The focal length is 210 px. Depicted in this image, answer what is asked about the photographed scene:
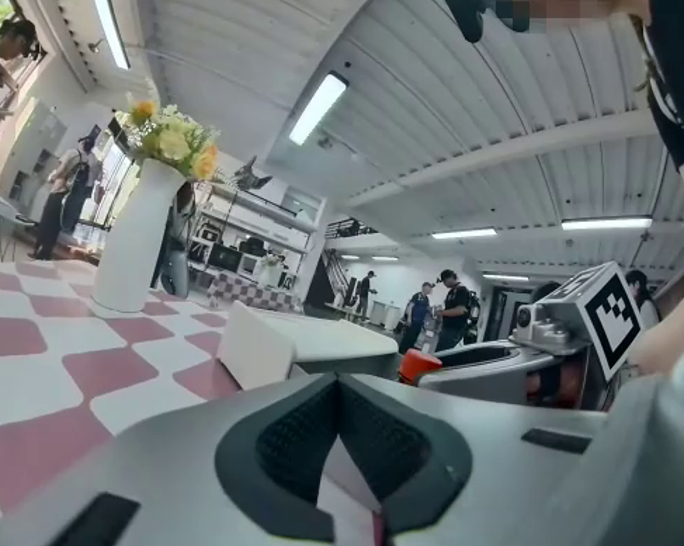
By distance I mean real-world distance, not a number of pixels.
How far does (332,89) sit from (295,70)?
66.0 cm

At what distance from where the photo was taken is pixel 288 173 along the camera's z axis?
3.776 metres

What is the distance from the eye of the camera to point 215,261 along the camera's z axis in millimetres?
2040

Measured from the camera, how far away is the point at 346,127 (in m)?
2.363

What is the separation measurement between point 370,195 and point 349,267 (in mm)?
2846

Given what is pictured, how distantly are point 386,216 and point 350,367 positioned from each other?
4776 mm

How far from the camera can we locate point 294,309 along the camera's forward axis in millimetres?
2064

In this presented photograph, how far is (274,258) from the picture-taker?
1.965 meters

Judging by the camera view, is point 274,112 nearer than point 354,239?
Yes

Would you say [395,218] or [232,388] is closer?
[232,388]

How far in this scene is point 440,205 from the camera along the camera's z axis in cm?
350.4

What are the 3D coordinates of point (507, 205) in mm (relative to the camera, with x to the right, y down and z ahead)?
(2603, -1030, 2727)

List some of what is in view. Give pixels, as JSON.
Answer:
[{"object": "box", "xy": [299, 343]}]

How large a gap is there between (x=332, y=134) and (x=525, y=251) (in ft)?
15.207

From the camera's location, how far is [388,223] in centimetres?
486.6

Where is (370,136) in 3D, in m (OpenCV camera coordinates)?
(0.366, -1.767, 2.429)

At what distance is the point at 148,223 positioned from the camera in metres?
0.254

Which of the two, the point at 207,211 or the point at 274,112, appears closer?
the point at 274,112
